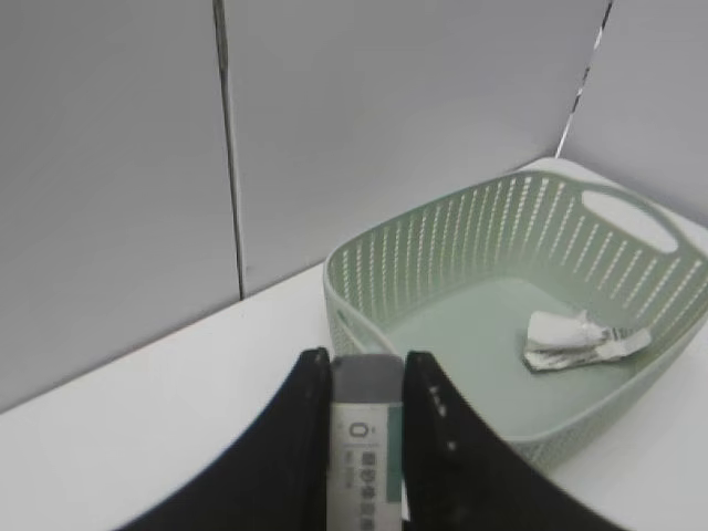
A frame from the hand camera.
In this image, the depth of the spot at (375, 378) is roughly 103 mm.
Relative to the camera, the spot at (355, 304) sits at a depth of 340 mm.
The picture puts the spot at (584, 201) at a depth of 381 mm.
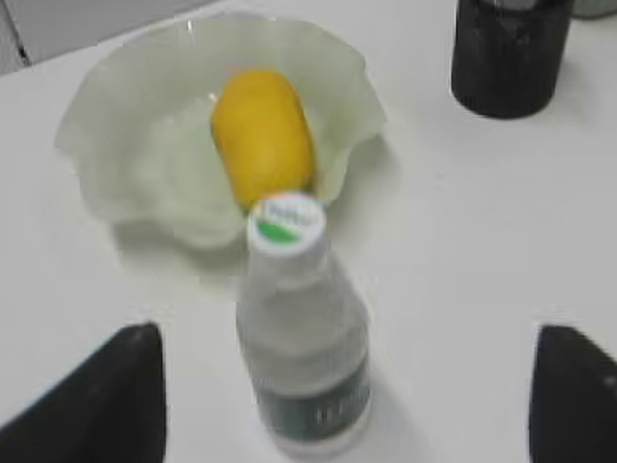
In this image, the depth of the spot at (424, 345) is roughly 454 mm.
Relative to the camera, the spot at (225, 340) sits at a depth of 465 mm.
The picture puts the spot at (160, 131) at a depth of 569 mm.
